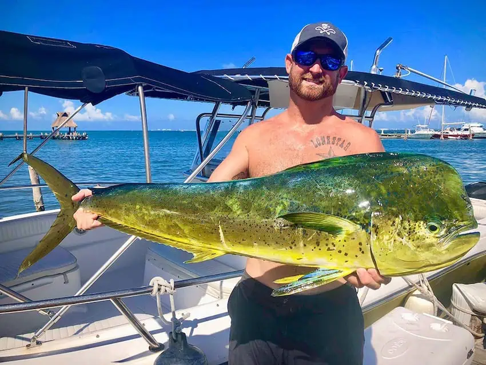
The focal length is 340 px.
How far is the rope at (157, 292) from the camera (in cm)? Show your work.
Endpoints: (162, 277), (162, 322)
True span ~ 30.0 cm
Apparent span = 322 - 277 = 45 px
Distance from the camera = focal length * true span / apparent span = 340 * 30.0 / 45 = 226.7 cm
